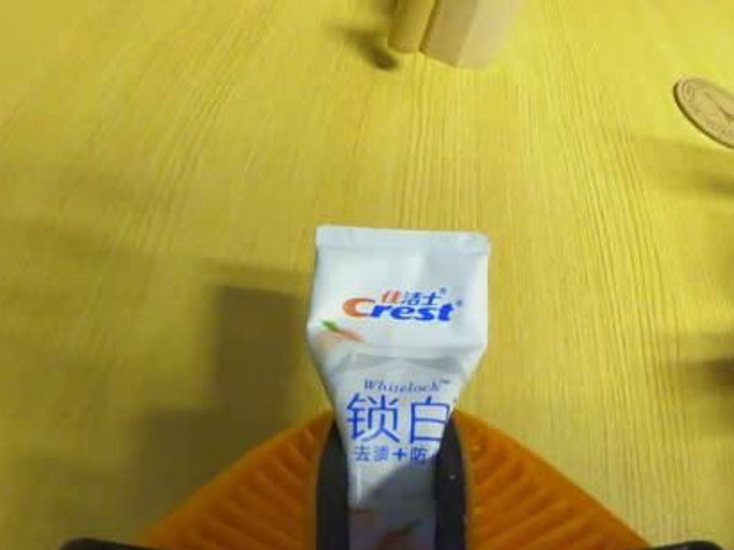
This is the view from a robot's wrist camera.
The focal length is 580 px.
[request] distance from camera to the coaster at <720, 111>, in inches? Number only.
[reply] 15.3
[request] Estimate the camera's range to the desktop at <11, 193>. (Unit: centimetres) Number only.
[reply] 25.1
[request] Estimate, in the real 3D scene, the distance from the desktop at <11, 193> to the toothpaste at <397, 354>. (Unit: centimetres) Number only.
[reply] 23.2
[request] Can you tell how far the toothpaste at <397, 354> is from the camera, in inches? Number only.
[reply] 5.2
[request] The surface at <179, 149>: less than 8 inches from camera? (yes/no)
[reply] No.
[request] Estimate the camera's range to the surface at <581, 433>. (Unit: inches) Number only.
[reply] 9.5
